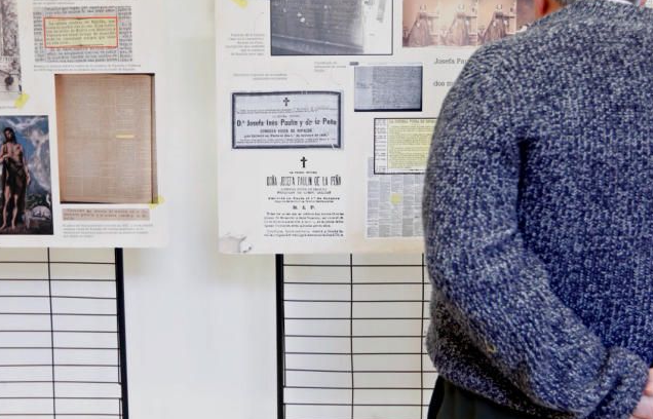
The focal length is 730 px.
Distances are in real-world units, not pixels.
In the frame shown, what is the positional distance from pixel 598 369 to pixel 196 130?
1.49m

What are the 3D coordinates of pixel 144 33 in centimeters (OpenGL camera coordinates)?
(-46, 44, -178)

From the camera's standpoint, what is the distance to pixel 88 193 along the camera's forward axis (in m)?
1.87

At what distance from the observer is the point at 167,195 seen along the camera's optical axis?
7.50ft

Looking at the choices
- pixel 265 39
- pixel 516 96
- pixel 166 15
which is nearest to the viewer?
pixel 516 96

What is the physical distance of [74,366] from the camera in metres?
2.38

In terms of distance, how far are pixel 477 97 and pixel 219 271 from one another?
1.46m

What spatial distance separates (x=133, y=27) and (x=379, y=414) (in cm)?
145

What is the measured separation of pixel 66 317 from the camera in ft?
7.76

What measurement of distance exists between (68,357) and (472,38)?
1.62 meters

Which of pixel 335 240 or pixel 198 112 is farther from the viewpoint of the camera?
pixel 198 112

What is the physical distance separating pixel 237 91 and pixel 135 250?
77cm

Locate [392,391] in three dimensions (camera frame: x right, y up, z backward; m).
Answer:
(0.21, -0.58, -2.42)

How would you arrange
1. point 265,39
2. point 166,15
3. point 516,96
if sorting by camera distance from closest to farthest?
point 516,96 < point 265,39 < point 166,15

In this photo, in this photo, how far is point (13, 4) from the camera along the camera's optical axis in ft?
5.80

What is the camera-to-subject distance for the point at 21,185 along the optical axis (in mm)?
1863

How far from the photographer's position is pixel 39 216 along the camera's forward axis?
188 cm

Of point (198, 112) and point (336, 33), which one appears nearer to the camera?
point (336, 33)

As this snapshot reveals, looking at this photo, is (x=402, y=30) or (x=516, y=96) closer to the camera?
(x=516, y=96)

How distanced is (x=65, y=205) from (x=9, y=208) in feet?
0.49

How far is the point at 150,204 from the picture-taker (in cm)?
187

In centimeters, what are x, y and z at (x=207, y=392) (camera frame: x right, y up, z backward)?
(-39, -60, -243)

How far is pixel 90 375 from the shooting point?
7.86 feet
